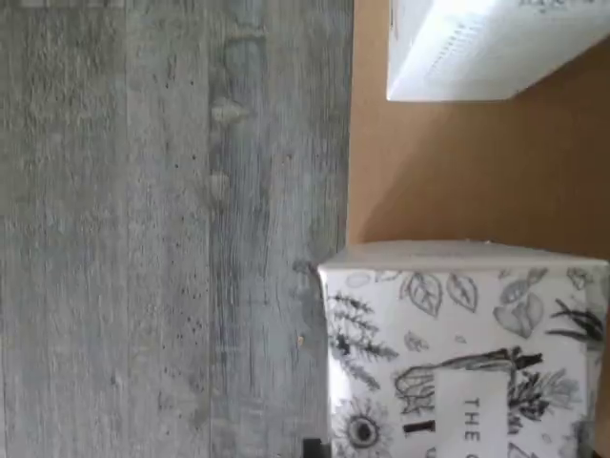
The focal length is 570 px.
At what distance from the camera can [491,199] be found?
0.310 m

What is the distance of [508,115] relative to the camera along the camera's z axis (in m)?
0.307

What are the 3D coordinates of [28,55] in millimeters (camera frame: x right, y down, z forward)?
(-188, -121, 382)

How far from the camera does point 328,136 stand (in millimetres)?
383

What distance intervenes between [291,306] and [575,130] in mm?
203

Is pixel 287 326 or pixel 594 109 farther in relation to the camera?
pixel 287 326

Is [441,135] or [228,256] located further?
[228,256]

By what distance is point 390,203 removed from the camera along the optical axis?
1.029ft

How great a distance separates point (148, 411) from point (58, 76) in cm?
23.2

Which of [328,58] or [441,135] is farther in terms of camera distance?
[328,58]

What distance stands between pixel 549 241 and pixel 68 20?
33.0 cm

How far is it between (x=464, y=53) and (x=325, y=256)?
0.661 ft

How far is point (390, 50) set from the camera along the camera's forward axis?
28.0cm

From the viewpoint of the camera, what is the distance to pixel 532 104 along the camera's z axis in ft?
1.004

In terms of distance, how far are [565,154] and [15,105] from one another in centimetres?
34.3

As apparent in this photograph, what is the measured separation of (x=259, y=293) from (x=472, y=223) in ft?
0.499

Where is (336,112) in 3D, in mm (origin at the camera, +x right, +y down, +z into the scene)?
(16, -85, 382)

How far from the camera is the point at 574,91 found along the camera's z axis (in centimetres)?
30.4

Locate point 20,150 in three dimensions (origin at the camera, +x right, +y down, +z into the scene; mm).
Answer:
(-195, -59, 386)

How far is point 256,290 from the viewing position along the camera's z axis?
0.390m

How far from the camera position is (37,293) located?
0.391 meters
